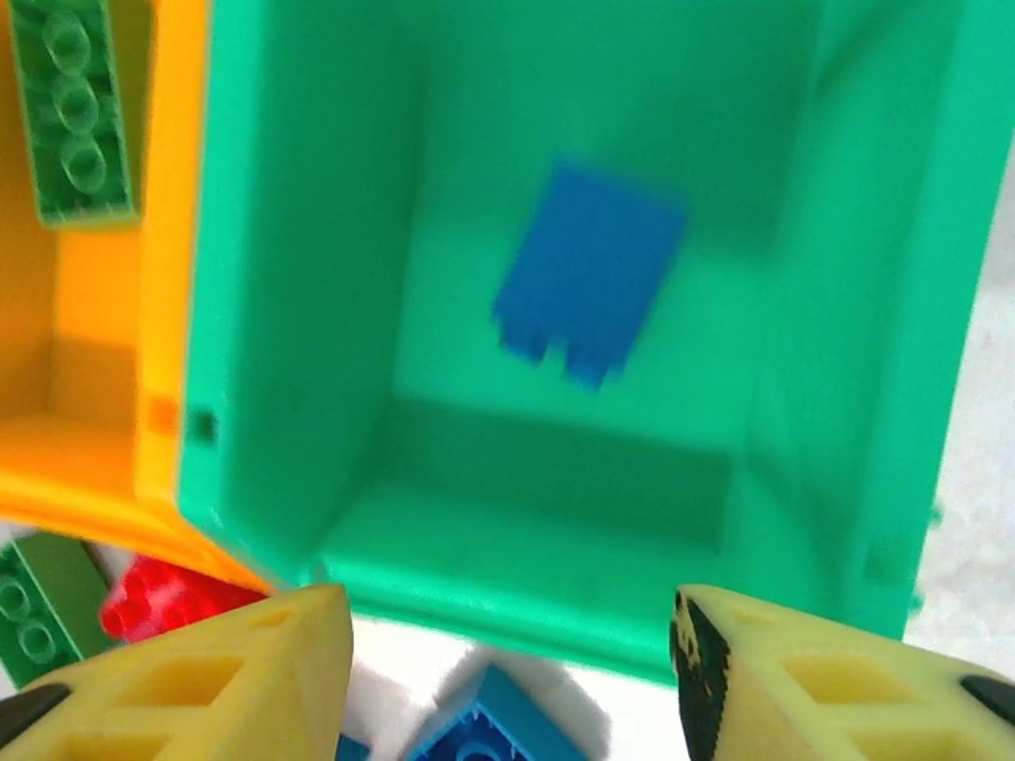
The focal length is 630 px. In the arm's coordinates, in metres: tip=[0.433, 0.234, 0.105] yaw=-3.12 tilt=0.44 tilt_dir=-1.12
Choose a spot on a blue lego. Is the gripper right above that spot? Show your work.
Blue lego: pixel (582, 284)
Spot straight below the gripper: (566, 488)
Offset right in the picture ≈ 0.008 m
Offset up in the picture ≈ 0.053 m
Picture right, in the arm's axes = (cos(yaw), sin(yaw)) = (cos(-3.12), sin(-3.12)) = (-1.000, -0.022)
Picture up, in the arm's axes = (-sin(yaw), cos(yaw)) = (0.022, -1.000)
Move = offset right × picture right + offset up × picture up = 0.008 × (-1.000, -0.022) + 0.053 × (0.022, -1.000) = (-0.007, -0.053) m
Target = tip + move = (0.433, 0.234) + (-0.007, -0.053) = (0.426, 0.181) m
Length of the move = √((-0.007)² + (-0.053)²) = 0.053 m
Lined up (within 0.02 m)? 0.053 ≥ 0.02, so no
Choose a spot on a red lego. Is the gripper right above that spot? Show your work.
Red lego: pixel (156, 598)
Spot straight below the gripper: (566, 488)
Offset right in the picture ≈ -0.125 m
Offset up in the picture ≈ -0.035 m
Picture right, in the arm's axes = (cos(yaw), sin(yaw)) = (cos(-3.12), sin(-3.12)) = (-1.000, -0.022)
Picture up, in the arm's axes = (-sin(yaw), cos(yaw)) = (0.022, -1.000)
Move = offset right × picture right + offset up × picture up = -0.125 × (-1.000, -0.022) + (-0.035) × (0.022, -1.000) = (0.124, 0.038) m
Target = tip + move = (0.433, 0.234) + (0.124, 0.038) = (0.557, 0.272) m
Length of the move = √(0.124² + 0.038²) = 0.130 m
Lined up (within 0.02 m)? 0.130 ≥ 0.02, so no
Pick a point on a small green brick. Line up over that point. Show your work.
Small green brick: pixel (80, 48)
Spot straight below the gripper: (566, 488)
Offset right in the picture ≈ -0.132 m
Offset up in the picture ≈ 0.125 m
Picture right, in the arm's axes = (cos(yaw), sin(yaw)) = (cos(-3.12), sin(-3.12)) = (-1.000, -0.022)
Picture up, in the arm's axes = (-sin(yaw), cos(yaw)) = (0.022, -1.000)
Move = offset right × picture right + offset up × picture up = -0.132 × (-1.000, -0.022) + 0.125 × (0.022, -1.000) = (0.135, -0.122) m
Target = tip + move = (0.433, 0.234) + (0.135, -0.122) = (0.568, 0.112) m
Length of the move = √(0.135² + (-0.122)²) = 0.182 m
Lined up already (within 0.02 m)? 0.182 ≥ 0.02, so no
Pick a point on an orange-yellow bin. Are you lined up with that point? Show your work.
Orange-yellow bin: pixel (92, 302)
Spot straight below the gripper: (566, 488)
Offset right in the picture ≈ -0.153 m
Offset up in the picture ≈ 0.056 m
Picture right, in the arm's axes = (cos(yaw), sin(yaw)) = (cos(-3.12), sin(-3.12)) = (-1.000, -0.022)
Picture up, in the arm's axes = (-sin(yaw), cos(yaw)) = (0.022, -1.000)
Move = offset right × picture right + offset up × picture up = -0.153 × (-1.000, -0.022) + 0.056 × (0.022, -1.000) = (0.154, -0.053) m
Target = tip + move = (0.433, 0.234) + (0.154, -0.053) = (0.587, 0.181) m
Length of the move = √(0.154² + (-0.053)²) = 0.163 m
Lined up (within 0.02 m)? 0.163 ≥ 0.02, so no
